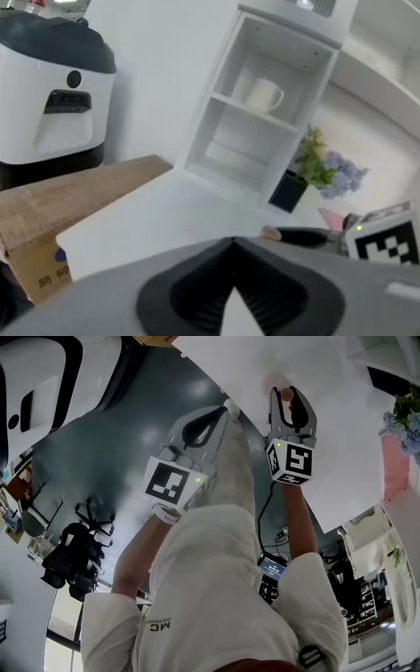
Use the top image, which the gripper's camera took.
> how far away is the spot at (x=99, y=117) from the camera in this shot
about 57.5 cm
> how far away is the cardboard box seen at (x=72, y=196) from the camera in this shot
about 35.1 cm
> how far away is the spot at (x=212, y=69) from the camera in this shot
about 41.3 cm
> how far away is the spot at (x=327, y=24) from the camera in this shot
about 29.1 cm
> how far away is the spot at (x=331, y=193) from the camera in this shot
about 38.8 cm
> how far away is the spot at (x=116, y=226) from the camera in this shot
about 26.4 cm
